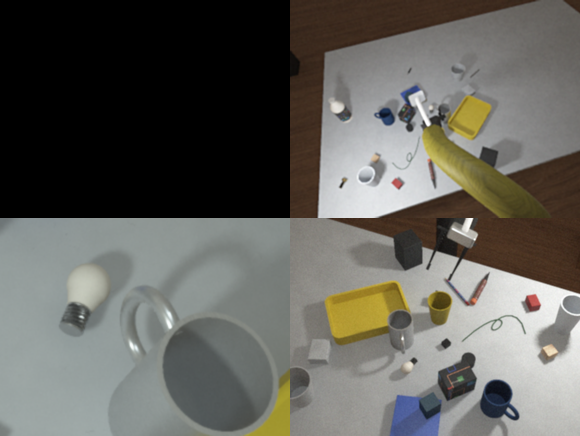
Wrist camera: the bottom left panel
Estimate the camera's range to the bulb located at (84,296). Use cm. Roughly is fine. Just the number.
35
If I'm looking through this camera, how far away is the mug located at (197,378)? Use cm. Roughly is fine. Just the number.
35
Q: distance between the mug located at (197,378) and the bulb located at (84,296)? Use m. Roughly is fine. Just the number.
0.09
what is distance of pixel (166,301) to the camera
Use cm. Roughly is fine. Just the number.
29
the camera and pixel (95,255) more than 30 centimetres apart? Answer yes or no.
yes
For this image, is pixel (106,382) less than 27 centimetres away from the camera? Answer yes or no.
no
